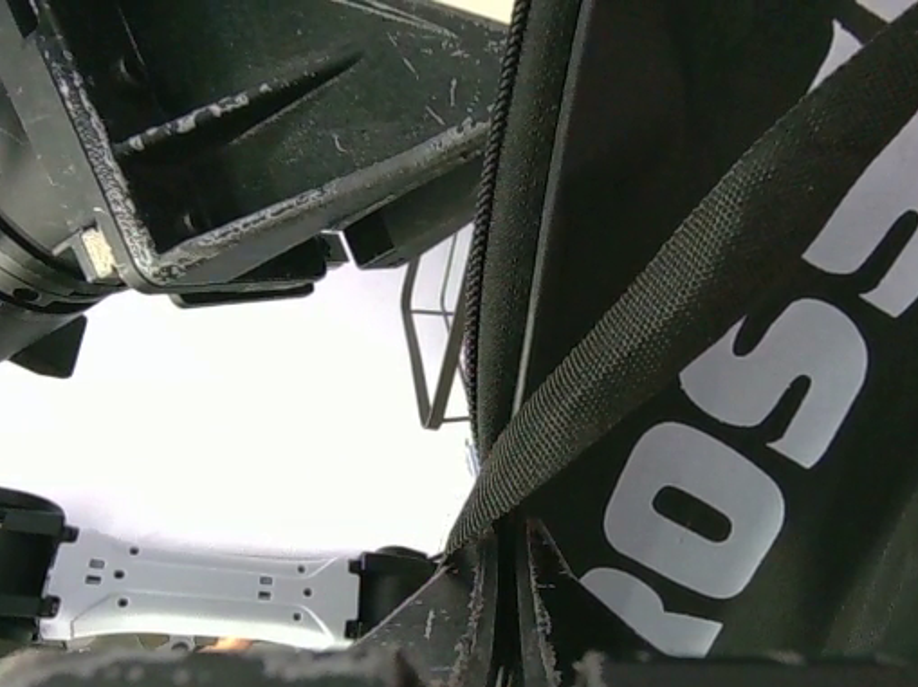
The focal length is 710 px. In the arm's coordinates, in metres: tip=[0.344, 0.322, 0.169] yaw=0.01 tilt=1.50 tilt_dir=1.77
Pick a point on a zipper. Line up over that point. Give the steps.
Zipper: pixel (514, 44)
Spot straight below the gripper: (691, 553)
Gap right in the image ≈ 0.068 m, ignoring height (the point only appears left of the landing spot because of the viewpoint)
Gap up in the image ≈ 0.055 m
Image right, in the arm's axes = (cos(yaw), sin(yaw)) = (cos(0.01), sin(0.01)) = (1.000, 0.010)
Image up, in the arm's axes = (-sin(yaw), cos(yaw)) = (-0.010, 1.000)
Move = gap right × image right + gap up × image up = 0.068 × (1.000, 0.010) + 0.055 × (-0.010, 1.000) = (0.067, 0.056) m
New position = tip + move = (0.344, 0.322) + (0.067, 0.056) = (0.411, 0.378) m
Length of the move = √(0.067² + 0.056²) = 0.087 m
Lined up before the move (within 0.02 m)? 0.087 ≥ 0.02, so no
